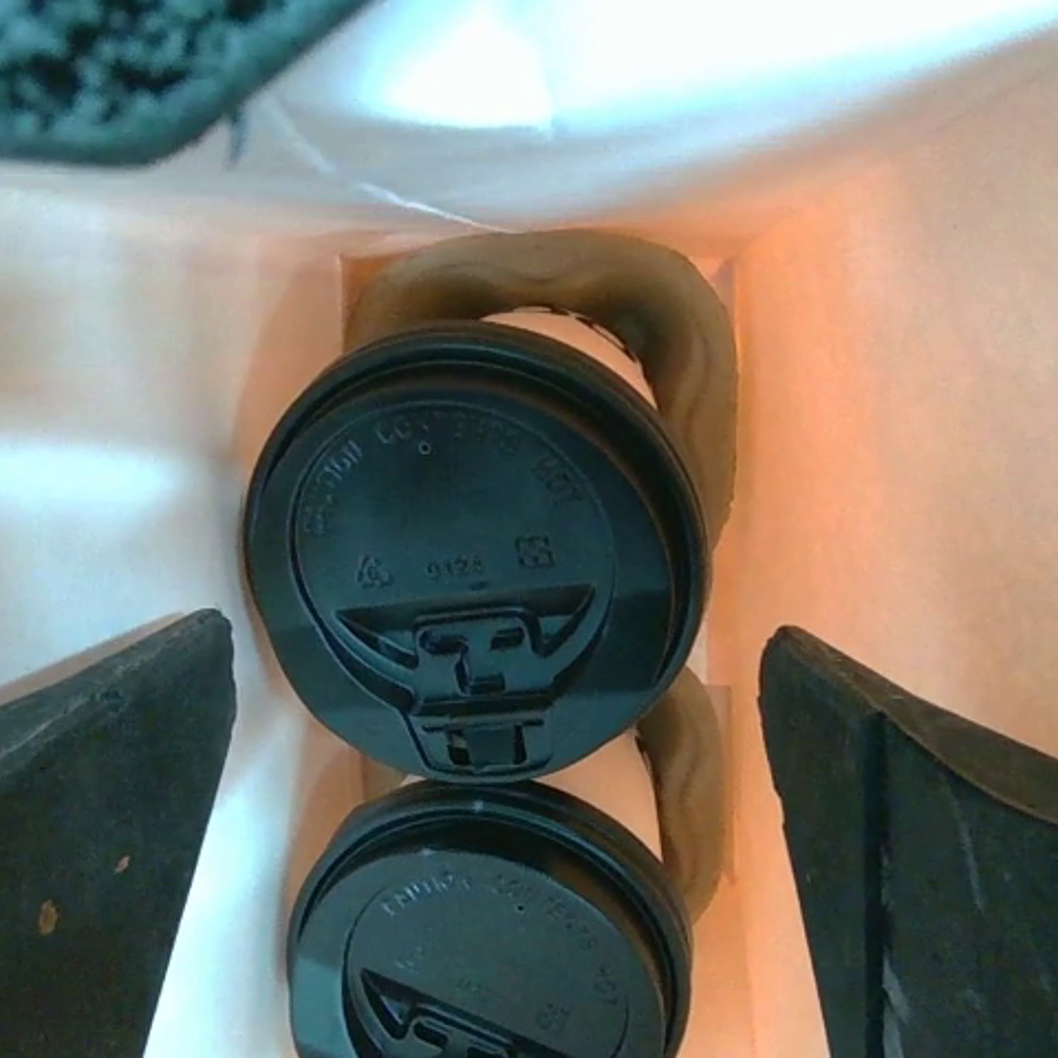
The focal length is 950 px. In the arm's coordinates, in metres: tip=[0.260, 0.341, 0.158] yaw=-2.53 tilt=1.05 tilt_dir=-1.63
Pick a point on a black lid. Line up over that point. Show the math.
Black lid: pixel (481, 560)
Where the gripper would land: (495, 637)
Error right in the image ≈ -0.008 m
Error up in the image ≈ 0.014 m
Image right, in the arm's axes = (cos(yaw), sin(yaw)) = (cos(-2.53), sin(-2.53)) = (-0.819, -0.574)
Image up, in the arm's axes = (-sin(yaw), cos(yaw)) = (0.574, -0.819)
Move = error right × image right + error up × image up = -0.008 × (-0.819, -0.574) + 0.014 × (0.574, -0.819) = (0.015, -0.007) m
Goal = tip + move = (0.260, 0.341) + (0.015, -0.007) = (0.275, 0.334) m
Distance to move = √(0.015² + (-0.007)²) = 0.017 m
Lined up already (within 0.02 m)? 0.017 < 0.02, so yes
